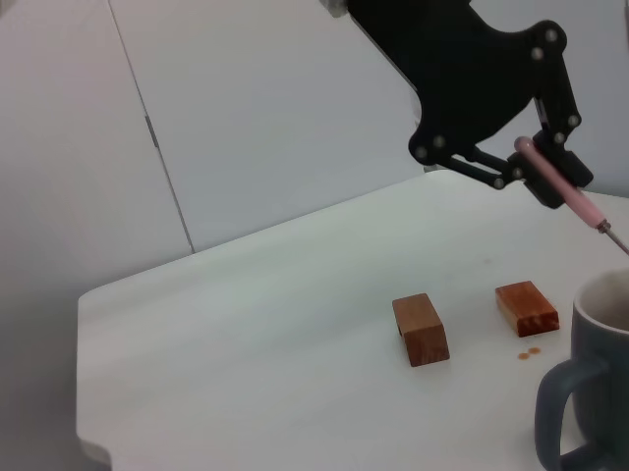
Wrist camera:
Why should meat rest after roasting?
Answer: Resting lets the juices settle back through the meat, so less runs out when it is cut.
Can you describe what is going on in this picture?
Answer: A black gripper reaches in from the top, holding a thin tool over a mug at the right edge. Two small blocks sit on a pale tabletop, with light panels behind it.
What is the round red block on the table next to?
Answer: The blocks aren't round; they have straight edges.
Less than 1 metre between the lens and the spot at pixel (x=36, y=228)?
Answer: Yes
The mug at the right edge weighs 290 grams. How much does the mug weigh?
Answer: The mug weighs 290 grams.
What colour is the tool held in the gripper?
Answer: Pink, with a metal tip.
